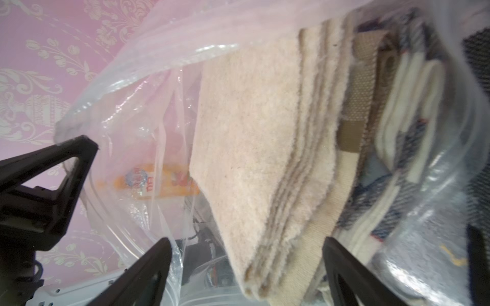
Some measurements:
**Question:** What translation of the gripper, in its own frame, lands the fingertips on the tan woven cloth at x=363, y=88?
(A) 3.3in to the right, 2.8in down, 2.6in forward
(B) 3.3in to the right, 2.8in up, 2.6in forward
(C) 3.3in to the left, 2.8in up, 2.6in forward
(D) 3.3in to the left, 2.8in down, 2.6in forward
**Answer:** (B) 3.3in to the right, 2.8in up, 2.6in forward

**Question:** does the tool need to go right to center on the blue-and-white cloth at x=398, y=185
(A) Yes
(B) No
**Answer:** (A) Yes

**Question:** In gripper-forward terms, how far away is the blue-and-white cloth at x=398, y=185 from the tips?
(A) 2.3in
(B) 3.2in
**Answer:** (A) 2.3in

